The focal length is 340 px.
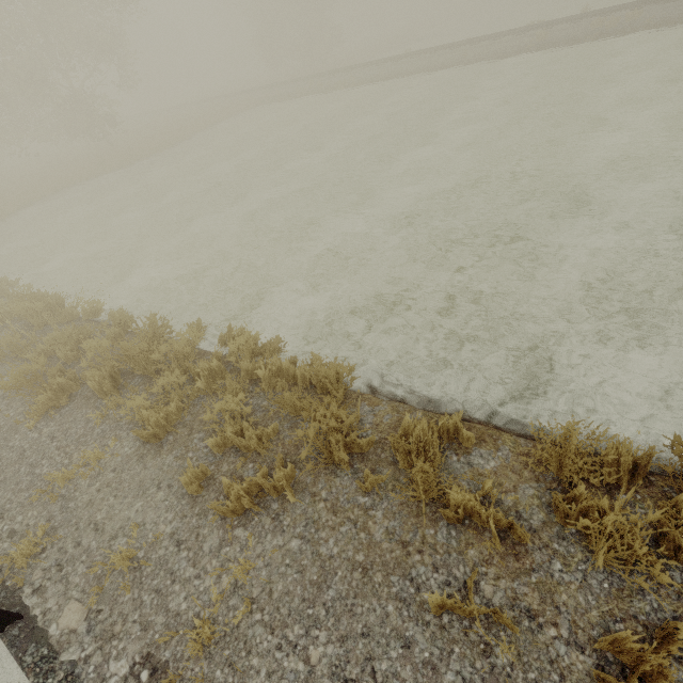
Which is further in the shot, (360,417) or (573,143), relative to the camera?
(573,143)

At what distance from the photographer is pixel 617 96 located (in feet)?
42.1

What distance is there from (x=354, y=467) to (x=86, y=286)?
10.5m

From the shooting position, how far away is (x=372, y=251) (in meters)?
7.99

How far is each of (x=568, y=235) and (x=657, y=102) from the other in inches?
374

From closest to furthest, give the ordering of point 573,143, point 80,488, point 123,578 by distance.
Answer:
point 123,578
point 80,488
point 573,143

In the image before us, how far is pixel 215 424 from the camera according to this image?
406 centimetres

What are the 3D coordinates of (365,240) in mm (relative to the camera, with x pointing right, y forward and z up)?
(594, 8445, 2494)

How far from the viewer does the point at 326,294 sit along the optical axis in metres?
7.14

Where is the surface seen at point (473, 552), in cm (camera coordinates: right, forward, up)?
(110, 285, -176)

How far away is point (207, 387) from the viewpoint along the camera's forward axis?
189 inches

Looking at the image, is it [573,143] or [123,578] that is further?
[573,143]

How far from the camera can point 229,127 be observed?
83.0 ft

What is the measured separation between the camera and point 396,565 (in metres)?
2.90

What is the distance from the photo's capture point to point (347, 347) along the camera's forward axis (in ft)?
18.8

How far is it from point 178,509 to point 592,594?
3797mm

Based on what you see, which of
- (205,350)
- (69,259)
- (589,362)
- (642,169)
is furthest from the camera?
(69,259)

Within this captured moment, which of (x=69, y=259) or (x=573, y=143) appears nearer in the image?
(x=573, y=143)

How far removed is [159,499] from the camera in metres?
3.83

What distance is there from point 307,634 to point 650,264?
717 centimetres

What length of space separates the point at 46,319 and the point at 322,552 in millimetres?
8255

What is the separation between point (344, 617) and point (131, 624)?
191cm
